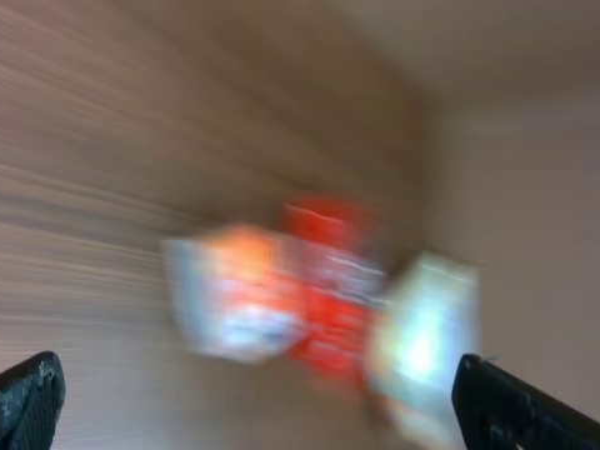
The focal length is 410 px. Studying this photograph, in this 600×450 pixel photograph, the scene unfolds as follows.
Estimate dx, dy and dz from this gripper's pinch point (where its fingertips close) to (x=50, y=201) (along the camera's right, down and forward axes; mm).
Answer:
(-105, -45, 82)

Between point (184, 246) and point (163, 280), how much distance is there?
0.077 feet

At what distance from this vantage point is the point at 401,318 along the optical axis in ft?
1.347

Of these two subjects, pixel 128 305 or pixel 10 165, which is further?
pixel 128 305

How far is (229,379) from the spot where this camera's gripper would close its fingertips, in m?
0.171

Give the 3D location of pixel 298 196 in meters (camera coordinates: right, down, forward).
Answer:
(-0.002, -0.021, 0.310)

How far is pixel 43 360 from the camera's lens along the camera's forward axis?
0.082 m

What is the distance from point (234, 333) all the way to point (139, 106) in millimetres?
146

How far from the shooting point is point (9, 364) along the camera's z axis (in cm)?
16.1

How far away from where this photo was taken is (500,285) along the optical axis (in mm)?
559

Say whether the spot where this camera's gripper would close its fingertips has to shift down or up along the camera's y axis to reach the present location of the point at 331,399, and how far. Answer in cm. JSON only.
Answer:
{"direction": "down", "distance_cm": 10.3}

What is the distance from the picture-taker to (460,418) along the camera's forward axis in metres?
0.096

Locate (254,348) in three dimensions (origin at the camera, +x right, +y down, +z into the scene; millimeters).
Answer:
(-31, 81, 266)

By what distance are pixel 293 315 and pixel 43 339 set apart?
16.6 centimetres

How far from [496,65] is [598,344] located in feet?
1.097

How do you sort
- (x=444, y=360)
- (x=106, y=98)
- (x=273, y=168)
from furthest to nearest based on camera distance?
1. (x=444, y=360)
2. (x=273, y=168)
3. (x=106, y=98)

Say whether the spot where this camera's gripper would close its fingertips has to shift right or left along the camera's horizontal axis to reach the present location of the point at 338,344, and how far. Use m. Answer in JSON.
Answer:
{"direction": "right", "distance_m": 0.040}

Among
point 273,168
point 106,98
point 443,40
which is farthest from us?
point 443,40

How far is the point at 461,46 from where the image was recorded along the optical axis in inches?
17.12

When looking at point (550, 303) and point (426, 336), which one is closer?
point (426, 336)

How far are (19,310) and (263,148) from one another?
17.8 centimetres

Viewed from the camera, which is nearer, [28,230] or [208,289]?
[28,230]

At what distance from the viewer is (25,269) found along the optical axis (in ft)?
0.549

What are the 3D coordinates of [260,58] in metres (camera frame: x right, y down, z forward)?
(-0.028, -0.117, 0.283)

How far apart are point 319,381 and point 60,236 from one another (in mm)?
218

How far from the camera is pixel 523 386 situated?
7.8 centimetres

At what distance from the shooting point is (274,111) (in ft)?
0.956
